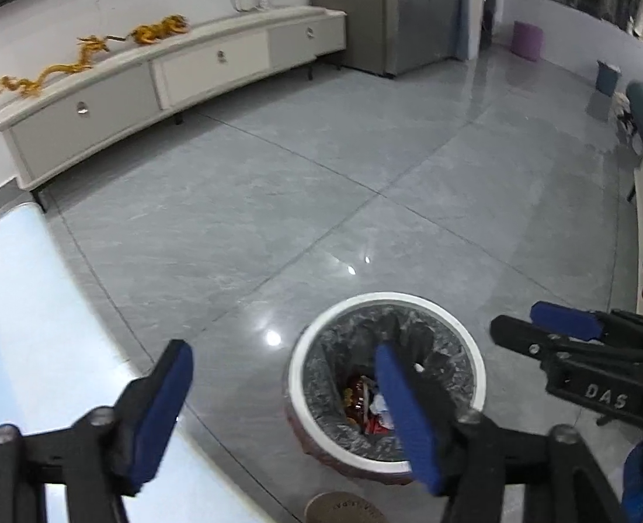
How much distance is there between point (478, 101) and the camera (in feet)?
5.55

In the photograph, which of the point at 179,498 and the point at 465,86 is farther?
the point at 465,86

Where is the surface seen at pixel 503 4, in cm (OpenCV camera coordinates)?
(198.5, -261.8, 266.0)

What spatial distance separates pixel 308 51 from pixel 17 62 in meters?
1.42

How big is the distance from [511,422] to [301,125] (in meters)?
1.29

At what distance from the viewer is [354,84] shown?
5.795 feet

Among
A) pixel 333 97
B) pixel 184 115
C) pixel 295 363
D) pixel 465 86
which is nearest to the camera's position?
pixel 295 363

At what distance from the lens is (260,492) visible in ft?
1.72

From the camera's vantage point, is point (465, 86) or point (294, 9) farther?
point (465, 86)

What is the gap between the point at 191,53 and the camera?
1198mm

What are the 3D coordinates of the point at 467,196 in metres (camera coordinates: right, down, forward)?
(0.480, -0.208, 1.091)

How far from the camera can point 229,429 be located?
601 mm

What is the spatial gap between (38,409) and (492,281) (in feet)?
3.04

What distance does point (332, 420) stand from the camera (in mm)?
391

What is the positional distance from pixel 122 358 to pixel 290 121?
1391 millimetres

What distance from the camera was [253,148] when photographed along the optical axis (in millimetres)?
1276

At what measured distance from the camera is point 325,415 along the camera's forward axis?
1.294 feet

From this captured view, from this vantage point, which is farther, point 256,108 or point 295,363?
point 256,108

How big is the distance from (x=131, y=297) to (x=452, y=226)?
89.4 cm

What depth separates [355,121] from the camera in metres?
1.44

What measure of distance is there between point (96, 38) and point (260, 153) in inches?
32.96

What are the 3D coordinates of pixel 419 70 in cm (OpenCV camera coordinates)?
(65.8, -121.2, 201.1)

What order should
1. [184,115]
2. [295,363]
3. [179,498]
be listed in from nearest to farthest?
1. [179,498]
2. [295,363]
3. [184,115]
